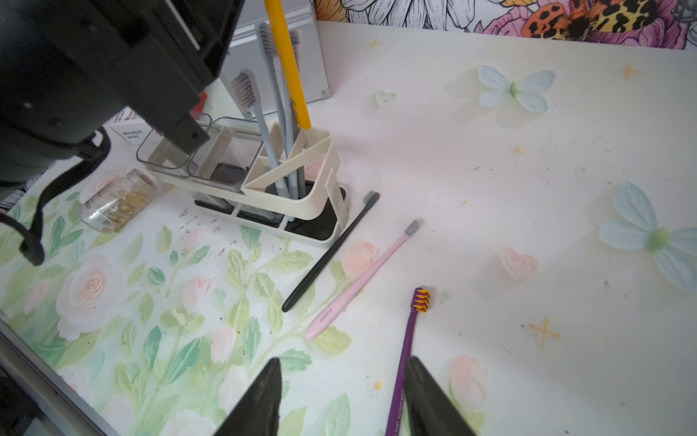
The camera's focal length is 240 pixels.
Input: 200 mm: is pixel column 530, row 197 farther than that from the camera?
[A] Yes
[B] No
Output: [A] Yes
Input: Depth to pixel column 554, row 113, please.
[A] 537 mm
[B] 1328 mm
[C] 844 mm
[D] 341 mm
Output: [D] 341 mm
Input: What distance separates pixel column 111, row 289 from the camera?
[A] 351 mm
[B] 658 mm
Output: [A] 351 mm
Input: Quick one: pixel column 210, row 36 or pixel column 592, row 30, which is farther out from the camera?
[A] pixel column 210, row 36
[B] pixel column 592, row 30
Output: [B] pixel column 592, row 30
